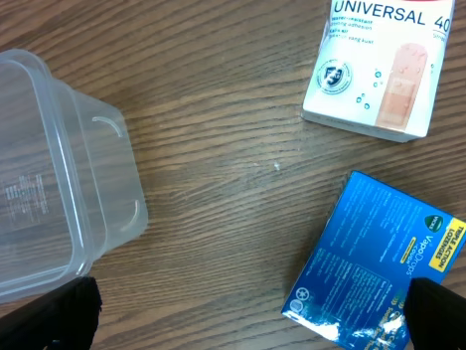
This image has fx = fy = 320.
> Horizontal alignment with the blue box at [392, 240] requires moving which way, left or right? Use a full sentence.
The lateral correction needed for the blue box at [392, 240] is to the right.
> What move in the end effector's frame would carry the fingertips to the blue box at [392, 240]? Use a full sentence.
The hand-frame displacement from the fingertips to the blue box at [392, 240] is 93 millimetres to the right, 52 millimetres down and 101 millimetres forward.
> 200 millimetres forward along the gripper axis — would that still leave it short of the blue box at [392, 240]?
no
